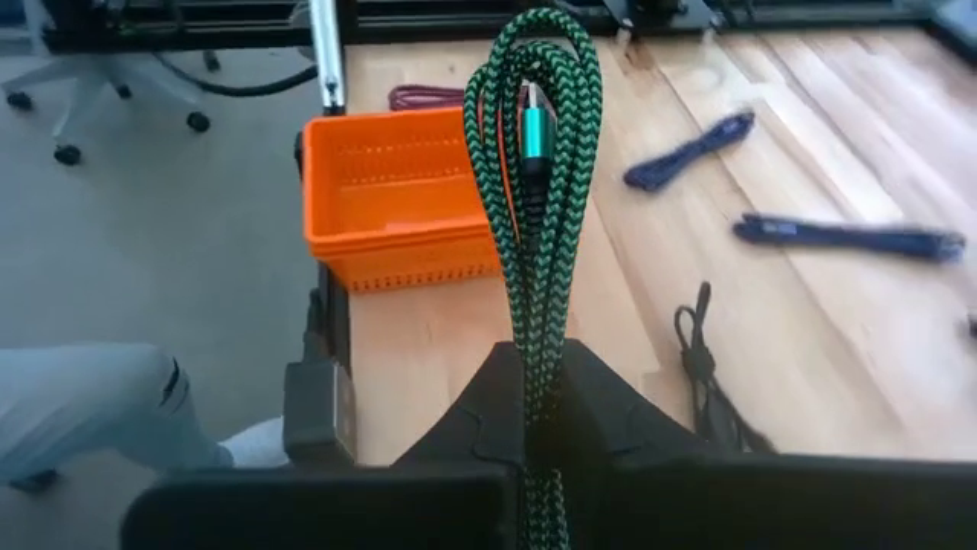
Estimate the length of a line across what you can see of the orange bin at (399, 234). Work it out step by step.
Actual span: about 12.1 cm
Opposite edges: (389, 113), (405, 285)
Apparent span = sqrt((405 - 389)^2 + (285 - 113)^2) = 173 px
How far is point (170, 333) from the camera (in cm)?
124.4
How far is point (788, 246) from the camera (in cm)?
39.1
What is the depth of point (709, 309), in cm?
35.0
